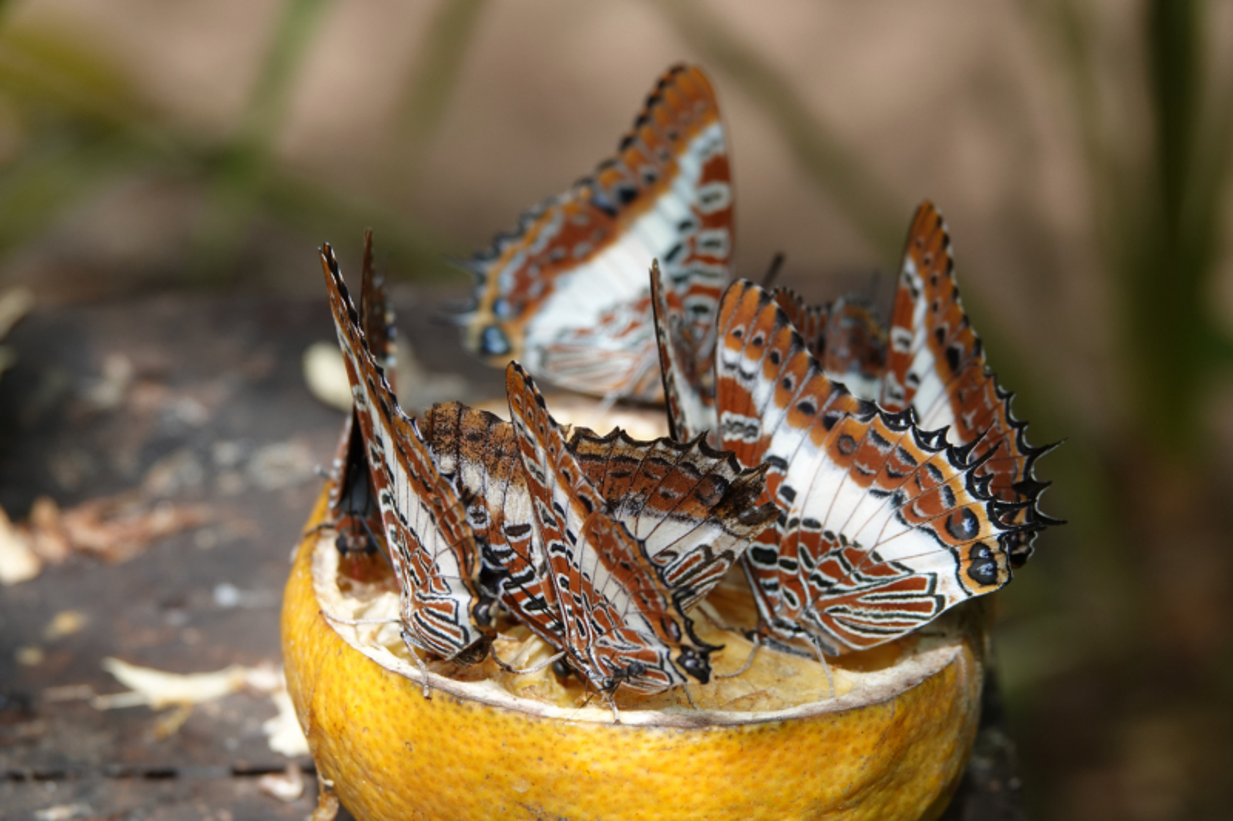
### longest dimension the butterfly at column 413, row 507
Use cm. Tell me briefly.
It comes to about 4.9 cm.

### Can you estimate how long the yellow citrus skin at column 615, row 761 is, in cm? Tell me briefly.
I'd say 7.4 cm.

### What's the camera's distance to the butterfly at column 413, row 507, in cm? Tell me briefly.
About 18.6 cm.

